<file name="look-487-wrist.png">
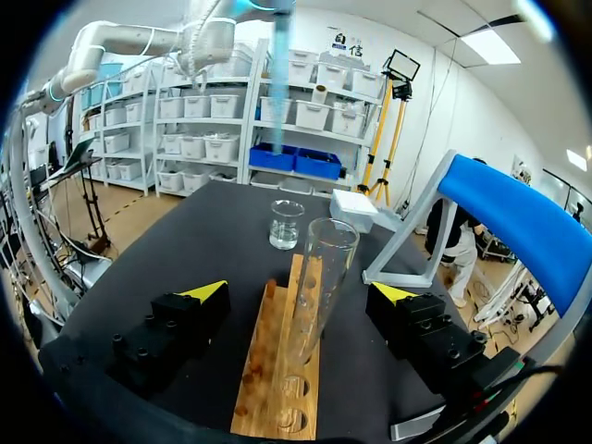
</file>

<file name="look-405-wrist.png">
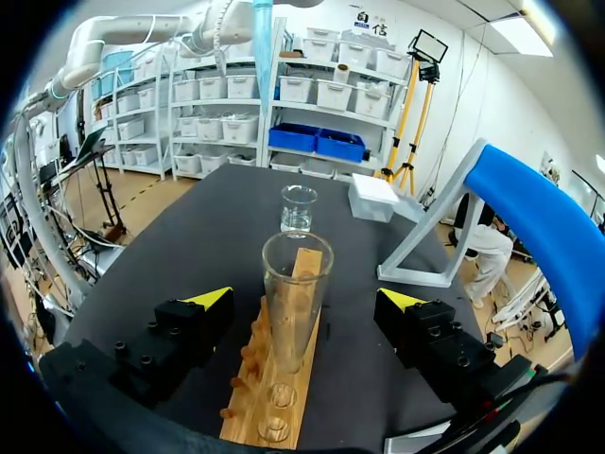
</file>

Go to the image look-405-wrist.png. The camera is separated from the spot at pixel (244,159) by 193.8 centimeters.
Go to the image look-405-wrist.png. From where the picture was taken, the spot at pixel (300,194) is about 36.8 centimeters away.
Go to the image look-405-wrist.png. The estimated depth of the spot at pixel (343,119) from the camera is 199.8 centimeters.
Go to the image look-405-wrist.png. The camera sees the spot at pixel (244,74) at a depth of 172.1 centimeters.
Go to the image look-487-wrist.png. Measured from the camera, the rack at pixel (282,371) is 11.4 centimeters away.
